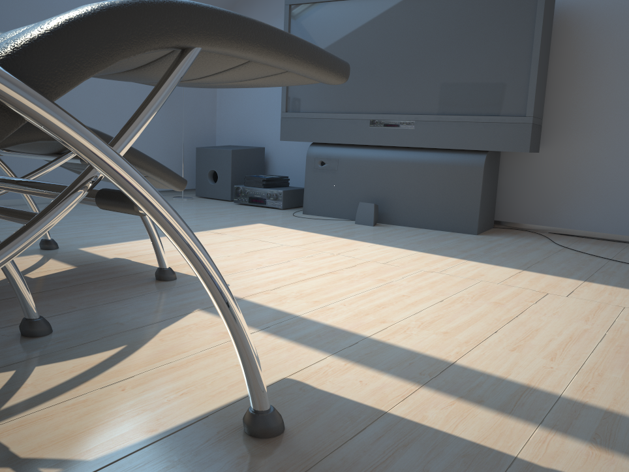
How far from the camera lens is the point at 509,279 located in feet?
7.60

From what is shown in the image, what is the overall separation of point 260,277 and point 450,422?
1.17 metres

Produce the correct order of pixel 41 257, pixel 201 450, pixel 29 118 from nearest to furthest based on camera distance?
1. pixel 29 118
2. pixel 201 450
3. pixel 41 257

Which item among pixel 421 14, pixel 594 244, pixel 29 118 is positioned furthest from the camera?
pixel 421 14

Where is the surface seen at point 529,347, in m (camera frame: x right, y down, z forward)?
(0.57, 0.29, 1.53)

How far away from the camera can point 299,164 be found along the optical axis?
15.4 ft

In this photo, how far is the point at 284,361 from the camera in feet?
4.47

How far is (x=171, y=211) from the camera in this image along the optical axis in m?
0.78

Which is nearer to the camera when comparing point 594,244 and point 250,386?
point 250,386

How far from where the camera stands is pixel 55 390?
1157 millimetres

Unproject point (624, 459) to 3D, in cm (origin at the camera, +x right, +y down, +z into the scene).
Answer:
(53, 38, 99)

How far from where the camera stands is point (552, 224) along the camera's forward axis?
11.8ft

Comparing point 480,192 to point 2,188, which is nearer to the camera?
point 2,188

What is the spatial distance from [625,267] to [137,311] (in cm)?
216

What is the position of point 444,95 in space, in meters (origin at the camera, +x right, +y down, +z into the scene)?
(0.78, -0.84, 3.47)

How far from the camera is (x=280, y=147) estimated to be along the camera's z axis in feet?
15.7

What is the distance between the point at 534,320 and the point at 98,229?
7.31 feet

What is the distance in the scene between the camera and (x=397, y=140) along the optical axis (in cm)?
364

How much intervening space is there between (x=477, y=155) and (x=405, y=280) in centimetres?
148

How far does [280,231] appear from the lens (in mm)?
3238

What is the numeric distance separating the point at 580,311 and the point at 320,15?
271 centimetres

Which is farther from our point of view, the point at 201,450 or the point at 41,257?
the point at 41,257

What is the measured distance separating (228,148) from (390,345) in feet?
11.1
